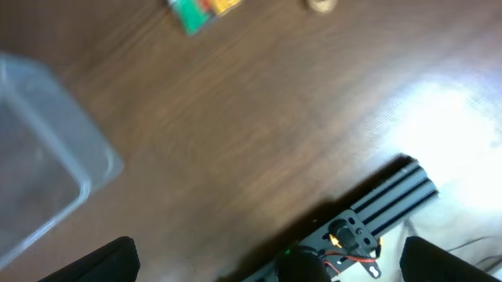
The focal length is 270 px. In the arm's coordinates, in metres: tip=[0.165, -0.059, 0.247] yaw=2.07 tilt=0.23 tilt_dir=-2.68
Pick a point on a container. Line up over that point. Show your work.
Container: pixel (59, 159)
Spot straight below the gripper: (265, 137)
Offset right in the picture: about -0.274 m
Offset up in the picture: about -0.030 m
Picture right, in the arm's axes = (cos(yaw), sin(yaw)) = (cos(2.07), sin(2.07)) = (-0.479, 0.878)
Picture up, in the arm's axes = (-sin(yaw), cos(yaw)) = (-0.878, -0.479)
Move = offset right * picture right + offset up * picture up = -0.274 * (-0.479, 0.878) + (-0.030) * (-0.878, -0.479) = (0.158, -0.226) m
New position = tip + move = (0.165, -0.059) + (0.158, -0.226) = (0.323, -0.285) m
Length of the move = sqrt(0.158^2 + (-0.226)^2) = 0.276 m
Lined up to begin with (within 0.02 m)? 0.276 >= 0.02, so no
